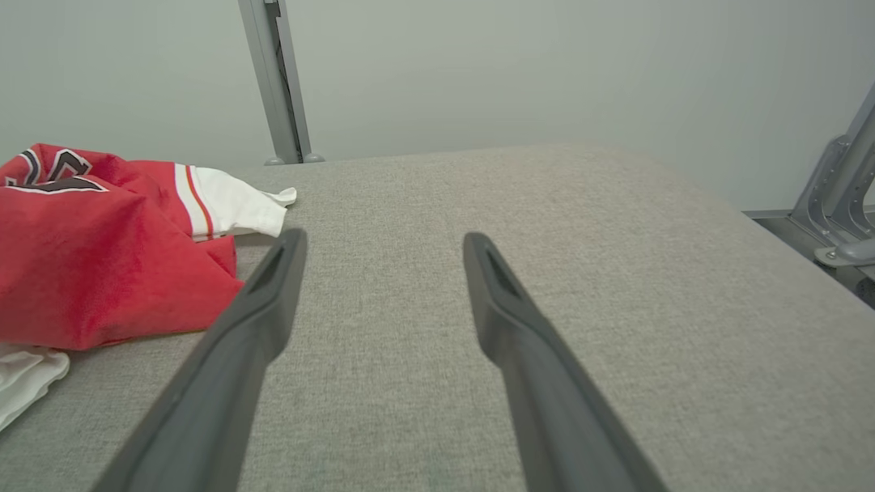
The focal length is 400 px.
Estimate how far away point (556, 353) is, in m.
0.07
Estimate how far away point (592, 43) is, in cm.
60.4
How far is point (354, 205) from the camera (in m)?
0.32
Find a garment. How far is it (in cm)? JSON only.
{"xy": [79, 260], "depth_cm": 18.0}
